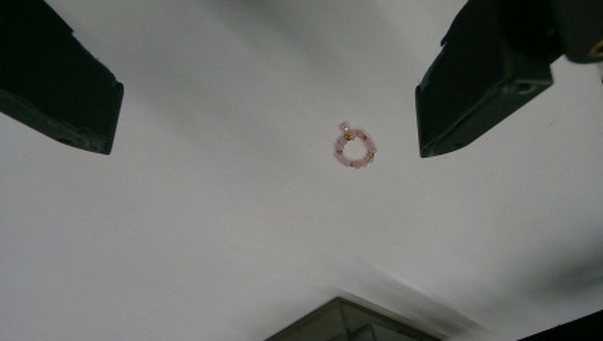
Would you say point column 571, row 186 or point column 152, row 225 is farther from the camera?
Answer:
Point column 571, row 186
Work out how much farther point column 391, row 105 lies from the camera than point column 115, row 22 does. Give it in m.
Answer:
Around 0.046 m
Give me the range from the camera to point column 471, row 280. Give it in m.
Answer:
Around 0.328 m
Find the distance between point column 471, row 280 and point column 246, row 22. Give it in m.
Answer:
Around 0.335 m
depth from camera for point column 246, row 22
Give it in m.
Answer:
Around 0.141 m
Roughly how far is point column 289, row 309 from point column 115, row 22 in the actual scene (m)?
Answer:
Around 0.280 m
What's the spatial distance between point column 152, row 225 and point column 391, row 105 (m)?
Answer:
Around 0.175 m
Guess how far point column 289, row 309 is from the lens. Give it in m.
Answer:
Around 0.312 m
